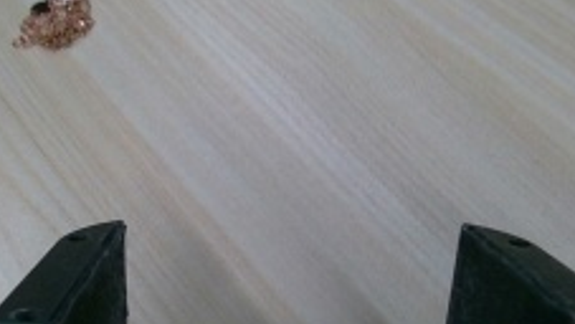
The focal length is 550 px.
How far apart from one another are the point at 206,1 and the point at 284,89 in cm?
3.9

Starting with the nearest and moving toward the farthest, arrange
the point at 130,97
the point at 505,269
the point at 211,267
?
1. the point at 505,269
2. the point at 211,267
3. the point at 130,97

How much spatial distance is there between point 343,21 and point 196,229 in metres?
0.075

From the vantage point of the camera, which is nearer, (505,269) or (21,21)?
(505,269)

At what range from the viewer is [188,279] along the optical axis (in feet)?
0.434

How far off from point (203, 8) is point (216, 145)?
0.150 ft

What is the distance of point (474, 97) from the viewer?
0.156 metres

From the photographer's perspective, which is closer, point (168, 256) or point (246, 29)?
point (168, 256)

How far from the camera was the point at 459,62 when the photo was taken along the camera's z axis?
161mm

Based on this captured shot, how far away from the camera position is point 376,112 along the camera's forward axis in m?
0.154

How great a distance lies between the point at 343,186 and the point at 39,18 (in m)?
0.104

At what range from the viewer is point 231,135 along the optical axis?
150mm

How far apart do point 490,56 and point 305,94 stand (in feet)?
0.172

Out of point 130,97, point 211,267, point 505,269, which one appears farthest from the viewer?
point 130,97

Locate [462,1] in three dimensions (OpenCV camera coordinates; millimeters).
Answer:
(50, -46, 169)

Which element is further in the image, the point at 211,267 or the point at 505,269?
the point at 211,267

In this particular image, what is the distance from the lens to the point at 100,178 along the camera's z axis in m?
0.143

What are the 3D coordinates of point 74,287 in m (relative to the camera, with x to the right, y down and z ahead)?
(-0.029, 0.017, 0.071)

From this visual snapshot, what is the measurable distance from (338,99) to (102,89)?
0.066 metres

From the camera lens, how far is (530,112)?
0.508 feet

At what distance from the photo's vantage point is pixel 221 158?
0.147 m

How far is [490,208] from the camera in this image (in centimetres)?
14.3

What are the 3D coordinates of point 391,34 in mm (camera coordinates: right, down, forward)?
(29, -36, 165)
